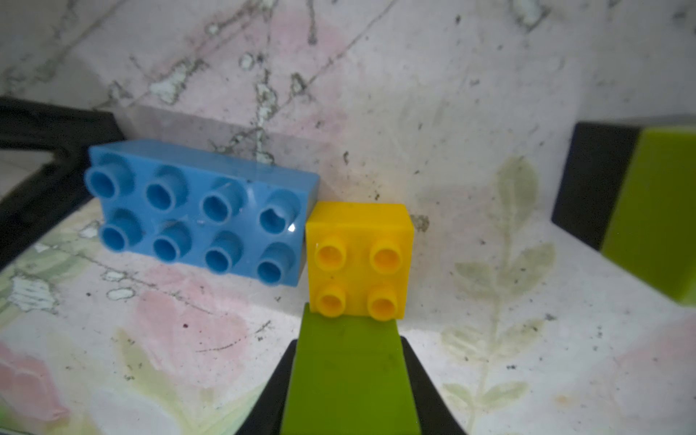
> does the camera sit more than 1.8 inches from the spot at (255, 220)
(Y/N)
Y
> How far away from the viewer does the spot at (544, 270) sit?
3.6 inches
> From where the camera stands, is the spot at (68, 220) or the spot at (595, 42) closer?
the spot at (595, 42)
